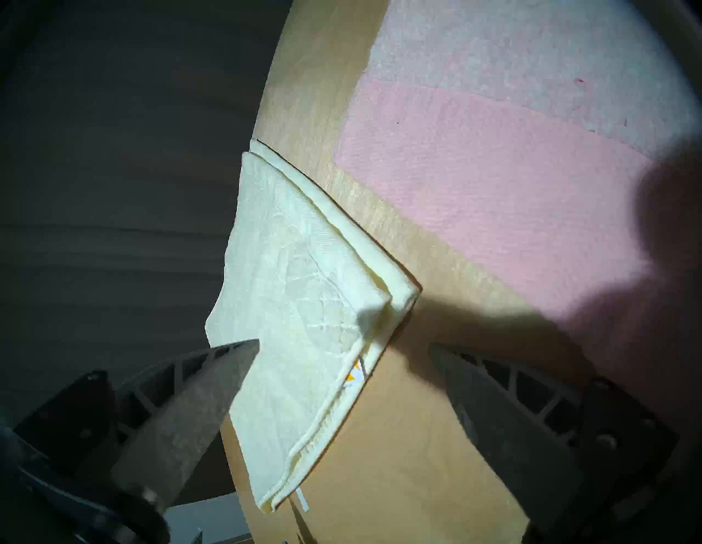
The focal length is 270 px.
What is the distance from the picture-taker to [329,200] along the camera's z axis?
182 mm

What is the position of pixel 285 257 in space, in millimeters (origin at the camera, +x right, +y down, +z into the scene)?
(-51, -10, 222)

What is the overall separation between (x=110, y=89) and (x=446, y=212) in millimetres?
937

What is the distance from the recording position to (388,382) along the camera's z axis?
0.138m

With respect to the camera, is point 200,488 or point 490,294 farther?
point 200,488

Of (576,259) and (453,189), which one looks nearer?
(576,259)

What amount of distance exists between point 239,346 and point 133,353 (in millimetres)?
1408

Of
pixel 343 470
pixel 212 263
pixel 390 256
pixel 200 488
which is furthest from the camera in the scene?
pixel 200 488

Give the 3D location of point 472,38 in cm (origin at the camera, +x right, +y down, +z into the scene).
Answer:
(5.2, -9.6, 9.2)

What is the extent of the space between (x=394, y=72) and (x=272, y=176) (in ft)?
0.519

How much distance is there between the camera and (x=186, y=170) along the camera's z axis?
80.3 centimetres

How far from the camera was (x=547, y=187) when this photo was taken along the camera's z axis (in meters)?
0.076

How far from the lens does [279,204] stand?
235 millimetres

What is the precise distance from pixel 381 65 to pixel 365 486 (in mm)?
250

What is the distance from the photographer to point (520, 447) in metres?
0.058

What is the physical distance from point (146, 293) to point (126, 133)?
599mm

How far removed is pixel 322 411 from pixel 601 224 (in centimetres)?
17.9

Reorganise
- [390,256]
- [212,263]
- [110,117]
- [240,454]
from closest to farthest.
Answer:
[390,256] → [240,454] → [110,117] → [212,263]

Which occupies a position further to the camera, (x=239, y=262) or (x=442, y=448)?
(x=239, y=262)

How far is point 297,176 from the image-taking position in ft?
0.721

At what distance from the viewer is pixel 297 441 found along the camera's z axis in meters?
0.202

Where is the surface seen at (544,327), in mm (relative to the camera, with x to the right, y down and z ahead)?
(64, 19, 80)

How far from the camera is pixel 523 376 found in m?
0.072
